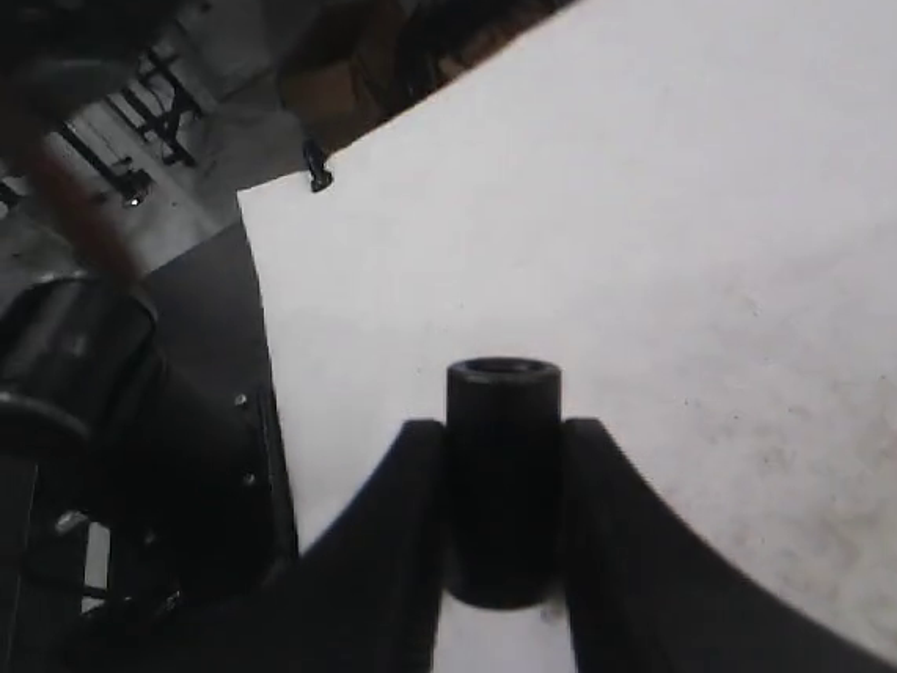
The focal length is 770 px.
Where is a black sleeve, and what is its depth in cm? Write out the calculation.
Position in the image: (503, 469)
Opposite edges: (503, 357), (503, 609)
Span in the image = 609 - 357 = 252 px
Real span ≈ 3.4 cm
Depth = focal length · real span / span in the image = 770 · 3.4 / 252 = 10.4 cm
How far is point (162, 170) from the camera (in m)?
2.491
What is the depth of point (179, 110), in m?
2.848
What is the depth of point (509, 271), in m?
0.537
